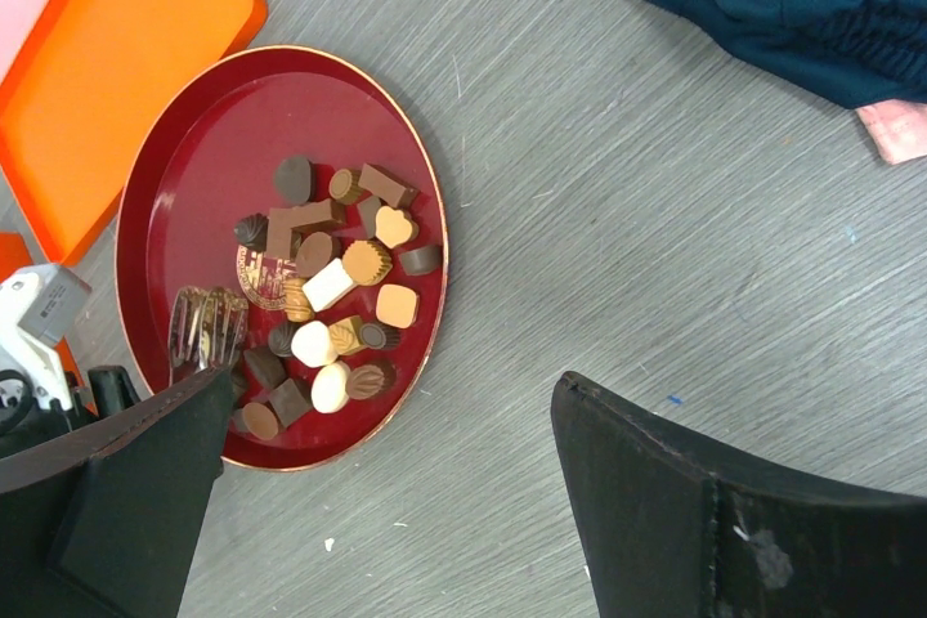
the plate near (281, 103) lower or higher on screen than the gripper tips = Higher.
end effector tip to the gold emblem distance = 29.6 cm.
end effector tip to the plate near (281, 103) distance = 32.6 cm.
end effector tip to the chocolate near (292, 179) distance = 27.0 cm.
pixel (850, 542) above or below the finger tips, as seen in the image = Below.
